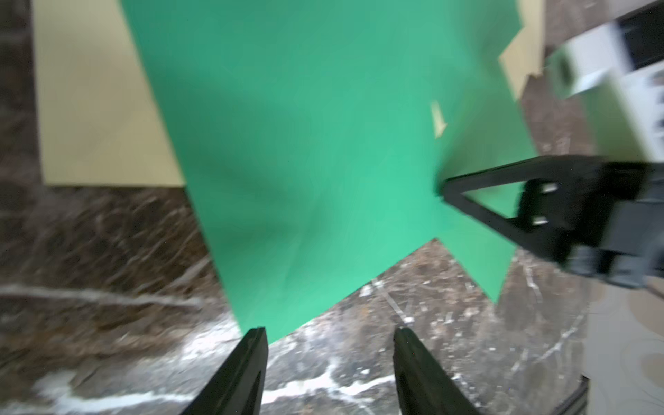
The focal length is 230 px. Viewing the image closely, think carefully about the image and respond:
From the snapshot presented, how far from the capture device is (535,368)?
343mm

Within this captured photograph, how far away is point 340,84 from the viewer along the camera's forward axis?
0.145 meters

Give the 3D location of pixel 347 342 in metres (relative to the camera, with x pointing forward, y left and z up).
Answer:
(0.161, -0.012, -0.088)

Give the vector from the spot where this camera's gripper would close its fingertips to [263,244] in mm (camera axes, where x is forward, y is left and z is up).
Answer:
(33, 36, 31)

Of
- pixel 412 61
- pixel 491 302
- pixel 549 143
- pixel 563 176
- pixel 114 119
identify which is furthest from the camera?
pixel 549 143

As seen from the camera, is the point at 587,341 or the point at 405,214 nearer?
the point at 405,214

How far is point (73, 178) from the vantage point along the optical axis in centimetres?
9.0

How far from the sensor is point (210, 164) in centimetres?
11.3

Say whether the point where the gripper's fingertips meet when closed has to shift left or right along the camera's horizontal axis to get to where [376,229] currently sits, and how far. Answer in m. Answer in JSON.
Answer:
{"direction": "right", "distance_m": 0.034}

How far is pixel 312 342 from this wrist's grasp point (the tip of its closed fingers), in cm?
6.1

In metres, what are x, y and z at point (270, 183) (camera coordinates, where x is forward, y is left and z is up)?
(0.128, 0.032, 0.012)

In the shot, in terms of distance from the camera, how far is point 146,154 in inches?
3.95

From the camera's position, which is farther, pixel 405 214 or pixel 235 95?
pixel 405 214

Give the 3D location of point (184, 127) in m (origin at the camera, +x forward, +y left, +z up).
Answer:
(0.107, 0.067, 0.034)

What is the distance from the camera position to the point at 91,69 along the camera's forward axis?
0.297ft

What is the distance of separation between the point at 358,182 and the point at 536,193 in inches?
4.73

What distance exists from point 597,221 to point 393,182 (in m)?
0.113

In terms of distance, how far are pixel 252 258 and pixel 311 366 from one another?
0.256 feet

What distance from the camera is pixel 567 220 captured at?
0.462ft

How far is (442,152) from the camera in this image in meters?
0.201

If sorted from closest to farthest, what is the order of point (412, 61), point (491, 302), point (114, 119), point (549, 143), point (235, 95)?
point (114, 119) → point (235, 95) → point (412, 61) → point (491, 302) → point (549, 143)

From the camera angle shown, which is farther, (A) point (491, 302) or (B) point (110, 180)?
(A) point (491, 302)

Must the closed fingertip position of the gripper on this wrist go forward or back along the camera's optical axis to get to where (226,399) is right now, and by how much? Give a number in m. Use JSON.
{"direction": "back", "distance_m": 0.034}

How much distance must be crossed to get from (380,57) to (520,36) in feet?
0.761

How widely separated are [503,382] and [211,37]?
0.435 metres

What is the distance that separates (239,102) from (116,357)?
0.120m

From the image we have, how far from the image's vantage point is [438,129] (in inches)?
7.70
